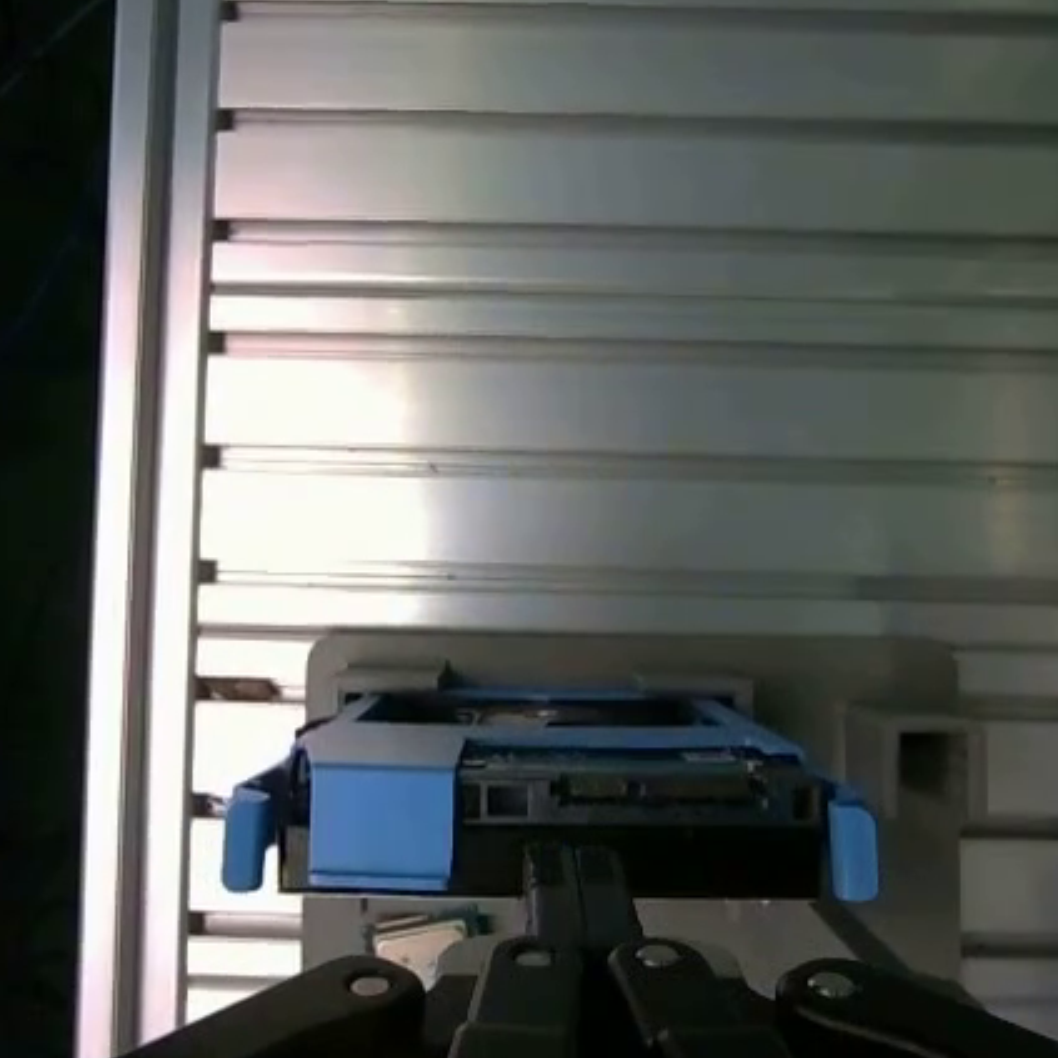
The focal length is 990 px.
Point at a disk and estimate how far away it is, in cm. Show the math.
Position in the image: (559, 791)
Endpoints: (237, 783), (855, 793)
Size in the image = √((855 − 237)² + (793 − 783)²) = 618 px
True size ≈ 11.3 cm
Depth = focal length × true size / size in the image = 990 × 11.3 / 618 = 18.1 cm
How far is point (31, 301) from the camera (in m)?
1.17
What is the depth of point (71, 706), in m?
1.14
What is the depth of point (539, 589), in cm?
33.7
